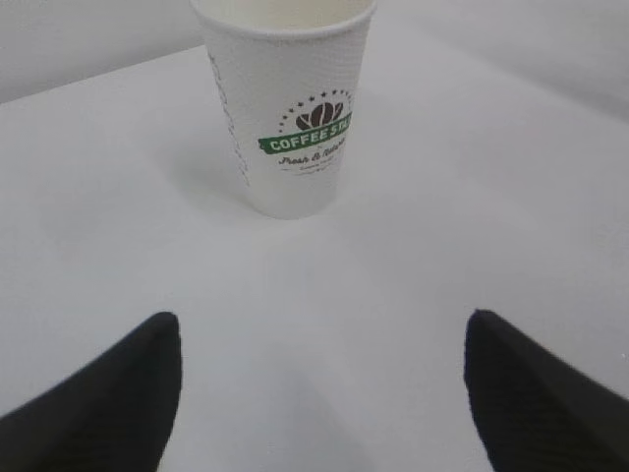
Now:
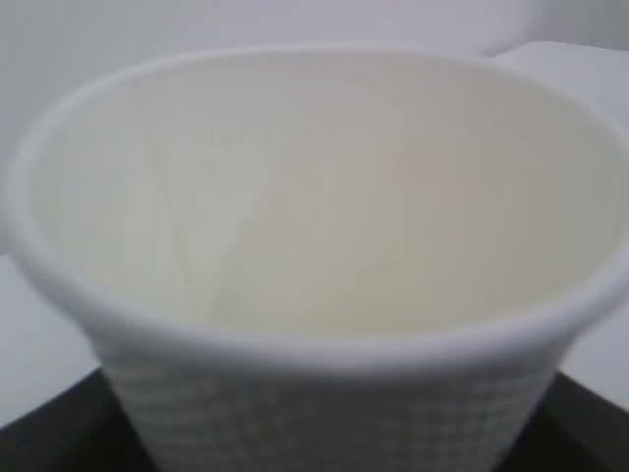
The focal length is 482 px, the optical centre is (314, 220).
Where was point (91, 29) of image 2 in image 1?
out of view
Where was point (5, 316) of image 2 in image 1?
[152, 92]
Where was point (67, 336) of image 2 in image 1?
[184, 103]
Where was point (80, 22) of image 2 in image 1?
out of view
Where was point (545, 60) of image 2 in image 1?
out of view
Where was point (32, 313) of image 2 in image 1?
[165, 92]
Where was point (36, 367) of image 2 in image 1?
[172, 112]
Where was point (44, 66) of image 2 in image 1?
out of view
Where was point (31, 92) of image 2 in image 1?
out of view
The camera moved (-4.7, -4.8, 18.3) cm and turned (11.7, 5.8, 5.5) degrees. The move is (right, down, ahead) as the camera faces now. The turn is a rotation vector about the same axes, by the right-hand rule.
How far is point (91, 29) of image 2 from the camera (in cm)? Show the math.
Match in image 1: out of view, so can't triangulate
Depth ~ 24.5 cm
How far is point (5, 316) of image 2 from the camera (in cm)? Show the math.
Match in image 1: (152, 92)
Lens distortion: small
Corrected for the turn = (152, 92) rotated by (-11.7, -5.8, -5.5) degrees = (94, 209)
Parallax in y = 209 - 316 = -107 px
Pixels from centre = 209 - 220 = -11 px
Depth = (focal length * move down - pixels from centre * move ahead) / parallax = (482 * (-4.8) - (-11) * 18.3) / (-107) = (-2313.6 - (-201.3)) / (-107) = -2112.3 / (-107) = 19.7 cm
